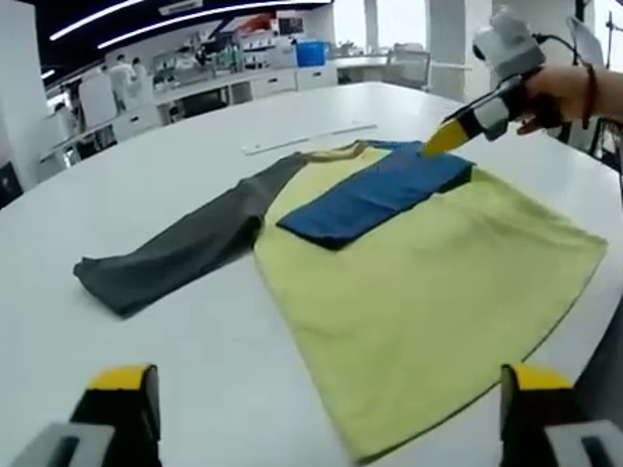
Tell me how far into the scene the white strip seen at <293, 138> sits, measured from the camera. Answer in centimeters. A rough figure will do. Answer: 59 cm.
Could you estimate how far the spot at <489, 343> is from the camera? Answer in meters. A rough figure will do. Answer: 0.18 m.
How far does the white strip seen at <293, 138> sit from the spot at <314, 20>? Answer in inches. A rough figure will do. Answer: 277 in.
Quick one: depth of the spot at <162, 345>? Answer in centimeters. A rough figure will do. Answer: 21 cm.
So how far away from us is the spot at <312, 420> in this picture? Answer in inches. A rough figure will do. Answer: 6 in.
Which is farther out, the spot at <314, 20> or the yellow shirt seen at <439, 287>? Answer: The spot at <314, 20>.
